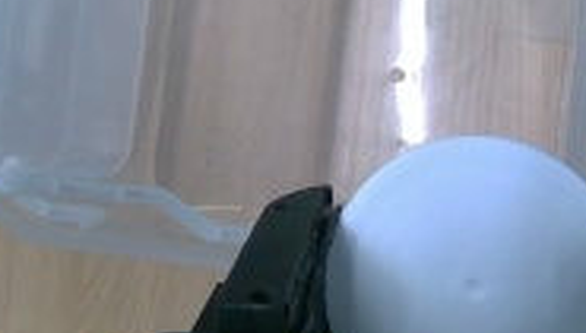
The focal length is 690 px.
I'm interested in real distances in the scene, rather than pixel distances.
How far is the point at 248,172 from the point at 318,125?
0.04 meters

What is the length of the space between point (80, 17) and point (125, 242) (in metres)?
0.11

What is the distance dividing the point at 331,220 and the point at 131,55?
253mm

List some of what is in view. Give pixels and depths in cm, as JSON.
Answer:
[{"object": "white ball", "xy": [476, 287], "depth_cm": 8.5}]

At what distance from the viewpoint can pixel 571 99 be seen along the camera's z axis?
0.26 m

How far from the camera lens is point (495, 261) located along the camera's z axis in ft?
0.28

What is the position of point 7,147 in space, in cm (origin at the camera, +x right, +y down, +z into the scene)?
(-13.4, -0.8, 35.3)

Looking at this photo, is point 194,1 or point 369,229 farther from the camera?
point 194,1

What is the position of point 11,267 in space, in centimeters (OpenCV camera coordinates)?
(-13.2, 4.9, 34.8)

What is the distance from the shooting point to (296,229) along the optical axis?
9.2 centimetres

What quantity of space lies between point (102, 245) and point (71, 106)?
0.221 feet

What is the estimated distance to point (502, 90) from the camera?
0.27 m

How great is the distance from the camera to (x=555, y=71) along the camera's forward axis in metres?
0.27

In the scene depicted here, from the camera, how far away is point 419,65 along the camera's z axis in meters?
0.29

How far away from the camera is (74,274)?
1.104 feet

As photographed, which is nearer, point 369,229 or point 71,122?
point 369,229

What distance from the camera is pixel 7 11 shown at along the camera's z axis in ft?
1.18

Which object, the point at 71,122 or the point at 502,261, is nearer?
the point at 502,261
